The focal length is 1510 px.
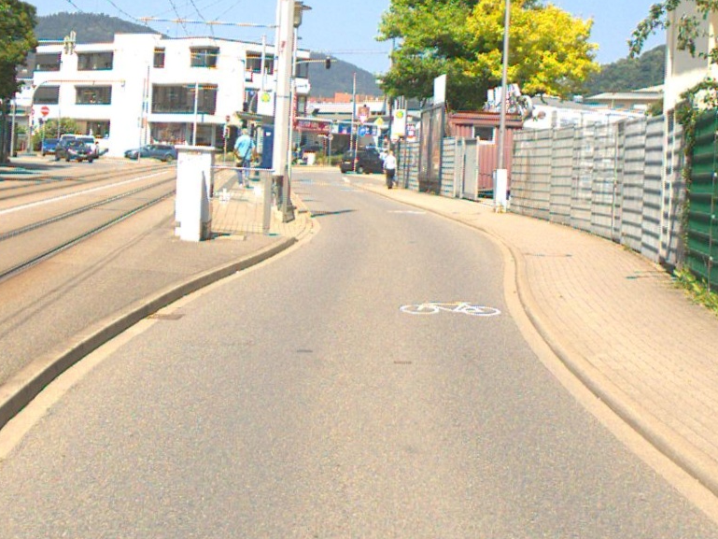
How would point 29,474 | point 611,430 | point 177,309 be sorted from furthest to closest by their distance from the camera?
1. point 177,309
2. point 611,430
3. point 29,474

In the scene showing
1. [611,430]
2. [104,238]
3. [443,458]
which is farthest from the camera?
[104,238]

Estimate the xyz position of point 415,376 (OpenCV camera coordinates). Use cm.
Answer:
(37, 68, 1021)

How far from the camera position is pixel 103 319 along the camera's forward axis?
12272mm

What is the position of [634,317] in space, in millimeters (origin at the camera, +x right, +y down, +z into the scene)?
(2487, 405, 13770)

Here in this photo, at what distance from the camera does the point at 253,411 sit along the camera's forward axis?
8800 millimetres

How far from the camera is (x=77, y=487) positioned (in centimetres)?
684

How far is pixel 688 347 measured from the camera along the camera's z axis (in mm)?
11570

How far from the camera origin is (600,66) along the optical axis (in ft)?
238

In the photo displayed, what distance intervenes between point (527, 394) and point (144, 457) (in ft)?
10.00

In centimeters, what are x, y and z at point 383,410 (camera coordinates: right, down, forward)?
(14, 78, 895)

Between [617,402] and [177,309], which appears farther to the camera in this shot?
[177,309]

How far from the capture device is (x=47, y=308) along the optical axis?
12.7 metres

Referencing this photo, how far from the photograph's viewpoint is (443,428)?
27.6ft

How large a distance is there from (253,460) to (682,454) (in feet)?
7.21

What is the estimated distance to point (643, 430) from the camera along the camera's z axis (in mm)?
8499

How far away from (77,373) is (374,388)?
6.58 ft

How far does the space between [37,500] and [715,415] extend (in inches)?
160

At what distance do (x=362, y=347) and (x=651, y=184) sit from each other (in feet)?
40.3

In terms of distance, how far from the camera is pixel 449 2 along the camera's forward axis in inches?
2855

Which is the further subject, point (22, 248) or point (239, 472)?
point (22, 248)

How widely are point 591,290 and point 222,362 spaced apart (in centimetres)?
678
